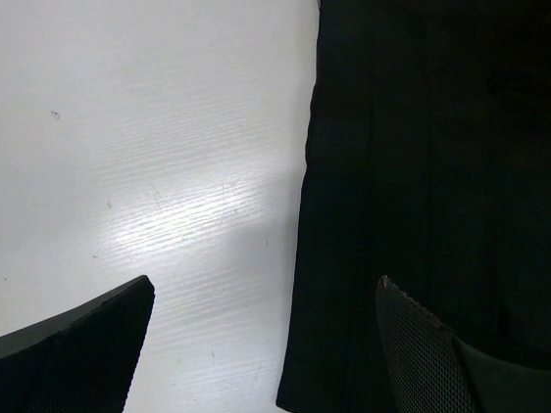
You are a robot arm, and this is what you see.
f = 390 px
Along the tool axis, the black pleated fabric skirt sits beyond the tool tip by 139 millimeters.
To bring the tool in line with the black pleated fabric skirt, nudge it right.
